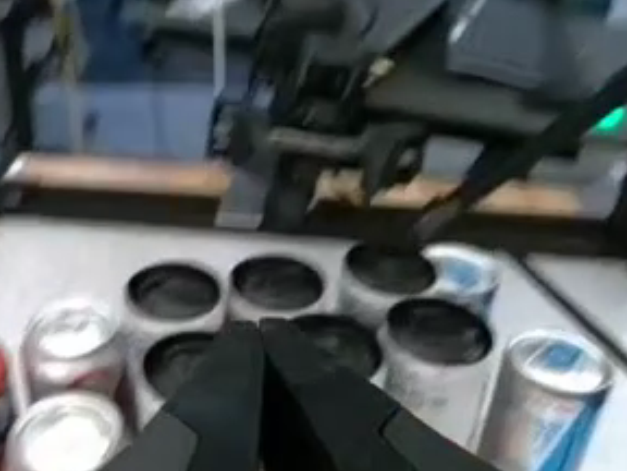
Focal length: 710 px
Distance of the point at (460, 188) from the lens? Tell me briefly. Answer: Around 78.8 centimetres.
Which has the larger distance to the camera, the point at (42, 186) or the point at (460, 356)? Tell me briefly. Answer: The point at (42, 186) lies farther out.
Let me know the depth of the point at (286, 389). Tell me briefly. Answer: Looks like 8.3 centimetres.
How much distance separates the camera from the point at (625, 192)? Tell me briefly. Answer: It's 78.3 centimetres away.
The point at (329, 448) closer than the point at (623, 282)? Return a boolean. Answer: true
